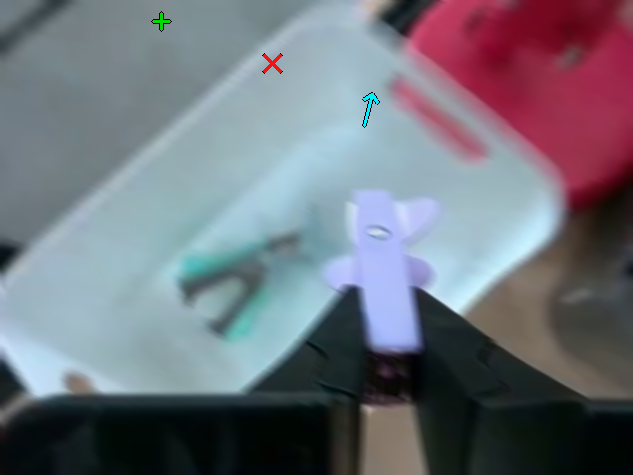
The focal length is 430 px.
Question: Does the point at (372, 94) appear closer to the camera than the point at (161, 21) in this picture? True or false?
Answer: true

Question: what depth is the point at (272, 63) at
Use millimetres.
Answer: 190 mm

